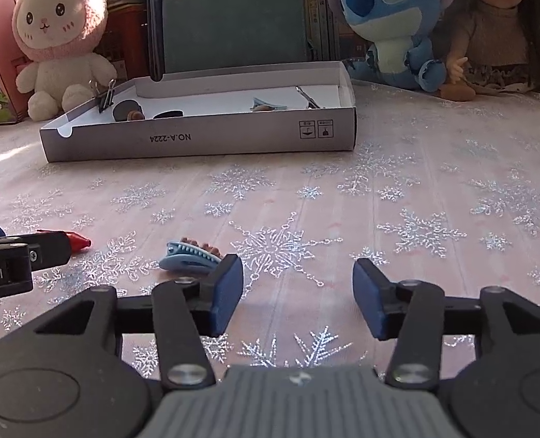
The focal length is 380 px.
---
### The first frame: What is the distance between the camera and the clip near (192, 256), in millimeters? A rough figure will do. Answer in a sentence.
From where the picture was taken, the clip near (192, 256) is about 192mm away.

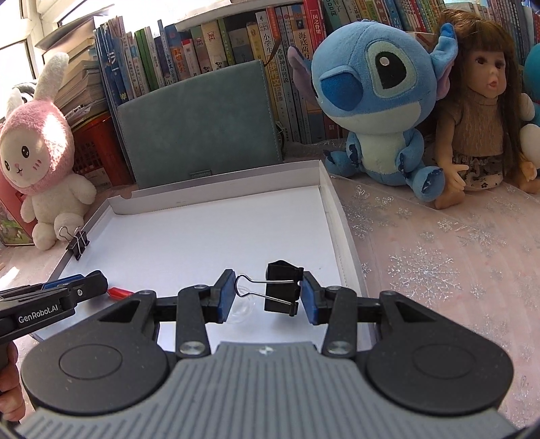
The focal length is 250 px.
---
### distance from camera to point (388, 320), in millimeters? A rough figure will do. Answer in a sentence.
The camera is separated from point (388, 320) by 68mm.

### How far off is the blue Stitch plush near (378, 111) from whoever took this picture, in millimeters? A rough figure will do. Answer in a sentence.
In this image, the depth of the blue Stitch plush near (378, 111) is roughly 204mm.

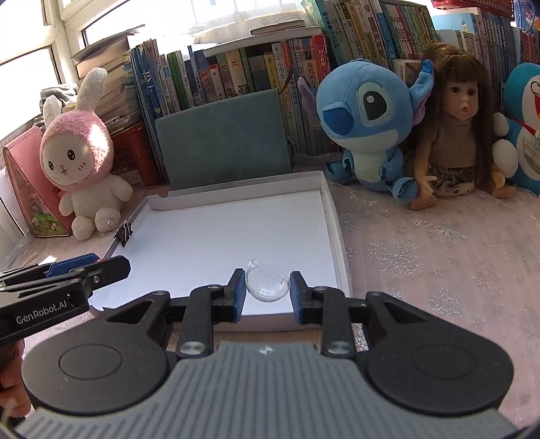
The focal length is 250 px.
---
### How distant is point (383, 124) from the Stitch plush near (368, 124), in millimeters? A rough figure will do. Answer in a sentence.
From the Stitch plush near (368, 124) to point (383, 124) it is 19mm.

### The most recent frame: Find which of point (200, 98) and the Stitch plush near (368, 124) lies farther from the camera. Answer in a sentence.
For point (200, 98) versus the Stitch plush near (368, 124), the deeper object is point (200, 98).

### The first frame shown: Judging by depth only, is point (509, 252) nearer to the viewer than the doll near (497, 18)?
Yes

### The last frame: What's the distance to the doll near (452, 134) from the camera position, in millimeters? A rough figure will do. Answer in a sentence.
The camera is separated from the doll near (452, 134) by 283mm.

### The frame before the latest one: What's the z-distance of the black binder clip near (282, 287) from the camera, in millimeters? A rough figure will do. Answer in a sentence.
Relative to the camera, the black binder clip near (282, 287) sits at a depth of 141mm.

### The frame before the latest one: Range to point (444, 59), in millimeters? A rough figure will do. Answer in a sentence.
The depth of point (444, 59) is 166mm.

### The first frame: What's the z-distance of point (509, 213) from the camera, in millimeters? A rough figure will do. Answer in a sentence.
The estimated depth of point (509, 213) from the camera is 209mm.

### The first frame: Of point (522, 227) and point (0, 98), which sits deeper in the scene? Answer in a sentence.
Between point (522, 227) and point (0, 98), the greater distance from the camera belongs to point (0, 98).

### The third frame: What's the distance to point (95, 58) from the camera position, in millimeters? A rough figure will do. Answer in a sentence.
Measured from the camera, point (95, 58) is 364mm away.

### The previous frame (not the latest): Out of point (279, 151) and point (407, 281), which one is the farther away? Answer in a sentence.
Given point (279, 151) and point (407, 281), the farther one from the lens is point (279, 151).

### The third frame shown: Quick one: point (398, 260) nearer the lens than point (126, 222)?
Yes

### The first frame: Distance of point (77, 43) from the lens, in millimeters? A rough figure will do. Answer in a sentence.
The estimated depth of point (77, 43) from the camera is 484mm.

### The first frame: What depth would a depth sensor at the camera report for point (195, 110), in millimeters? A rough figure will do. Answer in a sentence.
In camera coordinates, point (195, 110) has a depth of 446mm.

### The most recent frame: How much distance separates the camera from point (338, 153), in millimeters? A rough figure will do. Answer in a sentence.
The camera sees point (338, 153) at a depth of 417mm.

